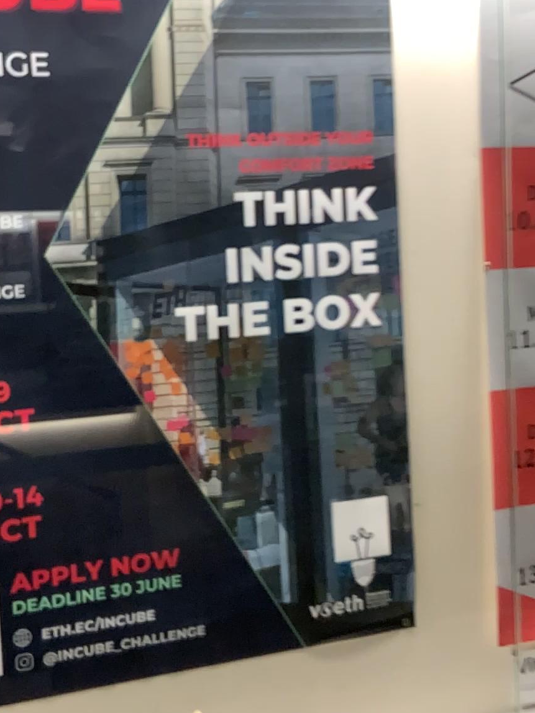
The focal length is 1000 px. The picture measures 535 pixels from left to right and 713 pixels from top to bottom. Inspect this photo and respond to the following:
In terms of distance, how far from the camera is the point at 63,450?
1.41m

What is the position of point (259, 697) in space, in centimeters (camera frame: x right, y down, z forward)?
(-1, 52, 156)

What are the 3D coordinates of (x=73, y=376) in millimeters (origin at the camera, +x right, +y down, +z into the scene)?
(-274, 28, 1402)

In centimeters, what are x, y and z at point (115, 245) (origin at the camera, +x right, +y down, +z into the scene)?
(-22, -16, 140)

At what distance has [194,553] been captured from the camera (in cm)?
149

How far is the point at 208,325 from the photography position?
1462 mm

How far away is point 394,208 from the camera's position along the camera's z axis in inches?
61.1

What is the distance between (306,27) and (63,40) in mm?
364

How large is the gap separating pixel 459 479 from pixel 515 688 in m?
0.38

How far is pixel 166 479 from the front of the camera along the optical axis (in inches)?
57.7

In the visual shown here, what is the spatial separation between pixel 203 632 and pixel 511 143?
905 mm

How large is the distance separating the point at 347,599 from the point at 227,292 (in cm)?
52

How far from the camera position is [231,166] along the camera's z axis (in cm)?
145

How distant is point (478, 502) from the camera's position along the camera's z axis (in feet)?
5.43

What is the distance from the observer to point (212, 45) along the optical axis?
1418 millimetres

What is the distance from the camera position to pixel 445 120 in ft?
5.16

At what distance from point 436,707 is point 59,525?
0.71 metres
